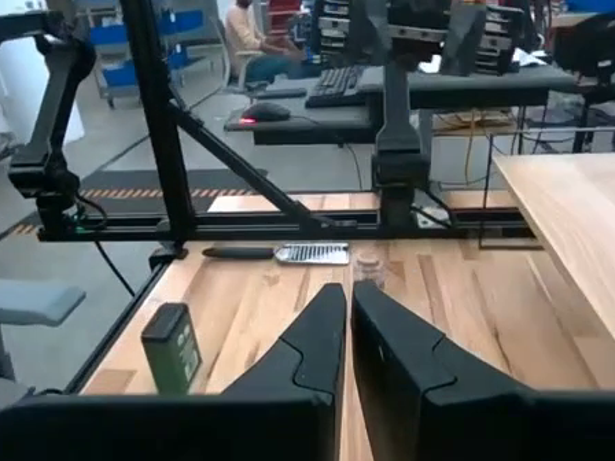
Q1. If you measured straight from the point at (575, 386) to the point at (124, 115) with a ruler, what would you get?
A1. 5.566 m

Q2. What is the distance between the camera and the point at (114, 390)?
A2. 0.482 m

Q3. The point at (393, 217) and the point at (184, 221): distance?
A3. 0.349 m

